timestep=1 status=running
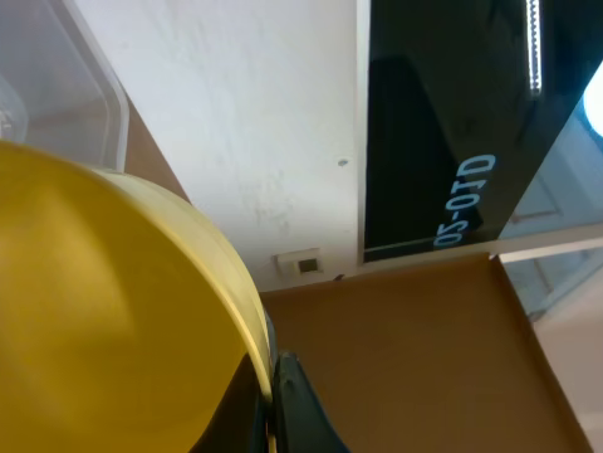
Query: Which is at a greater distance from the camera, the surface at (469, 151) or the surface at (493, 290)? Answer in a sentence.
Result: I'd go with the surface at (493, 290).
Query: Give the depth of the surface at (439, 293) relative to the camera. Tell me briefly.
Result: Around 1249 millimetres.
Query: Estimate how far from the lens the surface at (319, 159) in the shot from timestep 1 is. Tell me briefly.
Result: 828 millimetres.
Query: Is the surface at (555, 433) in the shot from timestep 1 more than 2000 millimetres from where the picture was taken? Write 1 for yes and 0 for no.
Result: 0
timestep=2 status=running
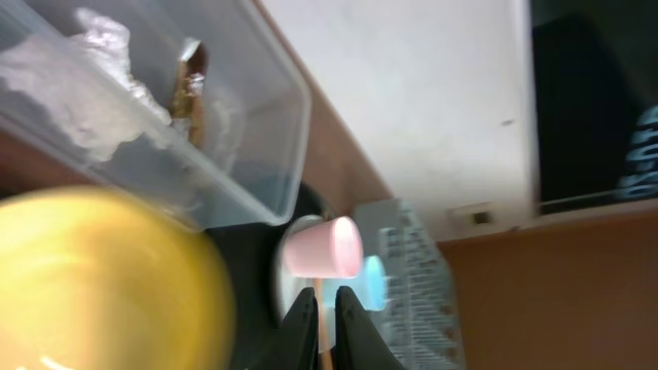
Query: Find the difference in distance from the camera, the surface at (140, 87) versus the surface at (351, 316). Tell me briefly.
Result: Approximately 179 millimetres.
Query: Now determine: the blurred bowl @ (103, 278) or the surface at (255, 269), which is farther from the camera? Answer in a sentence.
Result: The surface at (255, 269), it's more distant.
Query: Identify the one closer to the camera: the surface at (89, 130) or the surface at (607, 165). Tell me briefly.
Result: Going with the surface at (89, 130).
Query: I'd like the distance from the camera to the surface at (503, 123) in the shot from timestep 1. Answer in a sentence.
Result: The surface at (503, 123) in the shot from timestep 1 sits about 835 millimetres away.
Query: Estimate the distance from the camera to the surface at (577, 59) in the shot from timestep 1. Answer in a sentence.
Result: It's roughly 730 millimetres from the lens.
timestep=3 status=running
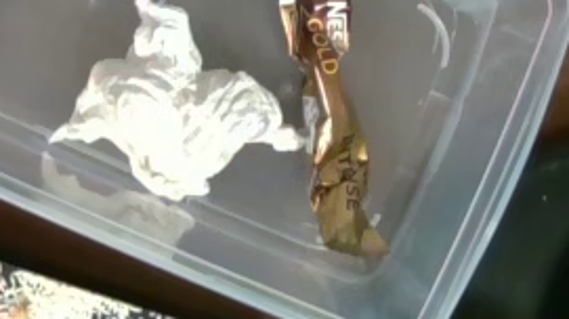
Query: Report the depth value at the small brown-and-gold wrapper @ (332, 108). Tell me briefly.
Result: 356 millimetres, roughly.
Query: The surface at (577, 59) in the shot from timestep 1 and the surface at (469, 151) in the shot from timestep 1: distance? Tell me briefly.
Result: approx 236 millimetres
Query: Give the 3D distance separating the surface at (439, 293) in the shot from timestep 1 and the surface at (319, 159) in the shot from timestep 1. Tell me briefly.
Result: 656 millimetres or so.
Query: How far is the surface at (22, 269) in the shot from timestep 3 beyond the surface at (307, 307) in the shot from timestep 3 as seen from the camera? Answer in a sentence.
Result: It's 87 millimetres farther away.
